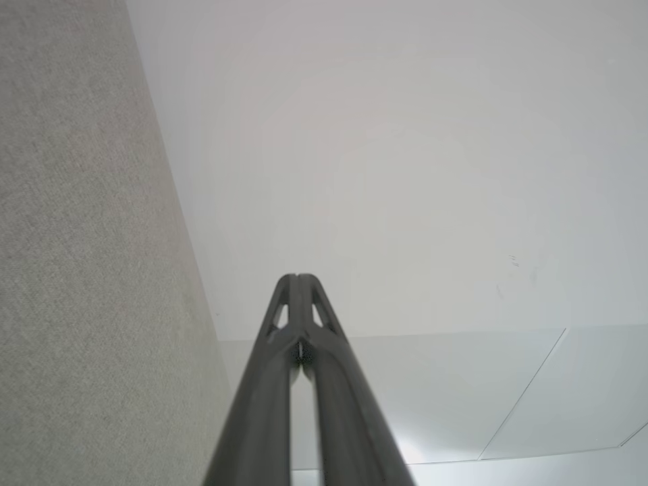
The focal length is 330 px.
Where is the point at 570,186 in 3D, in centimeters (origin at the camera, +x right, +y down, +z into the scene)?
(41.5, -9.6, 58.2)

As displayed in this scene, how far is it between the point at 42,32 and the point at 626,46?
668 millimetres

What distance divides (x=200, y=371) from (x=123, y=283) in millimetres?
223

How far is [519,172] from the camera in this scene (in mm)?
563

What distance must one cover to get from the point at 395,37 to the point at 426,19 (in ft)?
0.14

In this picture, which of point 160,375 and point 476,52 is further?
point 476,52

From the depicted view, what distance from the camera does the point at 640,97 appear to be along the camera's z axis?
504mm

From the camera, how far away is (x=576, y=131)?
0.53 metres

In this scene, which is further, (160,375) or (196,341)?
(196,341)

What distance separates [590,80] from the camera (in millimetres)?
486

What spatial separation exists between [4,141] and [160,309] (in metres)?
0.20

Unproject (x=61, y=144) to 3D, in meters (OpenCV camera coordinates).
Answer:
(-0.160, -0.060, 0.187)

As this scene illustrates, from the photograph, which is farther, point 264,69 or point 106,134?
point 264,69

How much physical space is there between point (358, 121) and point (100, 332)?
42.7cm

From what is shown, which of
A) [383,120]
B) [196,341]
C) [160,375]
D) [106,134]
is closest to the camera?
[106,134]

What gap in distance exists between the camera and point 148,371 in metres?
0.28

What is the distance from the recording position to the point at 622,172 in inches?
22.51

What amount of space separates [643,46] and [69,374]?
748mm

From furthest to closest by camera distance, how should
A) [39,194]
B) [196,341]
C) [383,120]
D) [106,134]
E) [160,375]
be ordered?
[383,120]
[196,341]
[160,375]
[106,134]
[39,194]

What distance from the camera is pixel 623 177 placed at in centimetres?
57.6

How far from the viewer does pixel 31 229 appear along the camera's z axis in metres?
0.16

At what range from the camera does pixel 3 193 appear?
145mm

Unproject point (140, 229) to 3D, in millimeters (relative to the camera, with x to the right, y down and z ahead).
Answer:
(-161, -12, 280)
